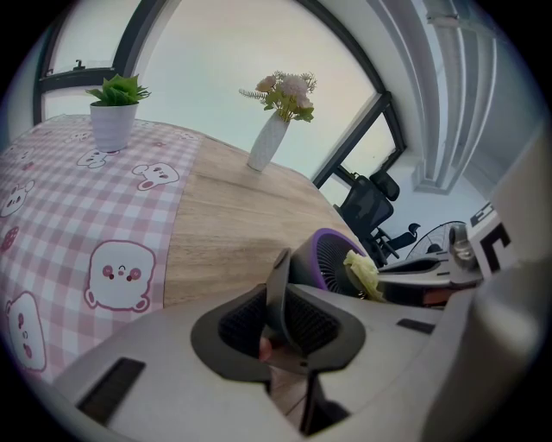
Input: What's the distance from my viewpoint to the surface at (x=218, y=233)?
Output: 7 in
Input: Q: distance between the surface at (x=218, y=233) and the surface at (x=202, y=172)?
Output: 7 in
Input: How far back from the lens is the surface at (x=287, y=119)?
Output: 13 in
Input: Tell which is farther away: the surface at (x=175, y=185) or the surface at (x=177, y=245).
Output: the surface at (x=175, y=185)
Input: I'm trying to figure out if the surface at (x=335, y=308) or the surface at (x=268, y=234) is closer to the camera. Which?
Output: the surface at (x=335, y=308)
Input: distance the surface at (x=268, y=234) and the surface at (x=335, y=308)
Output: 7 in
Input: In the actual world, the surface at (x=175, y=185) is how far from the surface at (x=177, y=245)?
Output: 5 in
